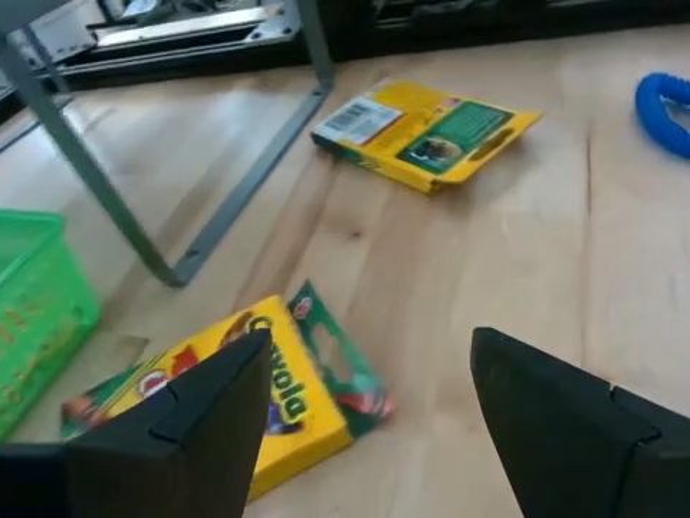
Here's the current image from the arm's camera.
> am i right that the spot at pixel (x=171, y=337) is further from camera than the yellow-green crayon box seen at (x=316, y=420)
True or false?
True.
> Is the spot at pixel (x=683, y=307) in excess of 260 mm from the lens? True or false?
False.
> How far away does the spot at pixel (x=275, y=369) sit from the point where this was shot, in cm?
Around 17.1 cm.
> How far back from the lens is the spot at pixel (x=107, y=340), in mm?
Around 215 mm.
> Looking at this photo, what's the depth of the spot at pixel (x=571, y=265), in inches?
Around 7.4 in.
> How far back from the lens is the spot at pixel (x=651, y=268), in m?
Around 0.179 m.
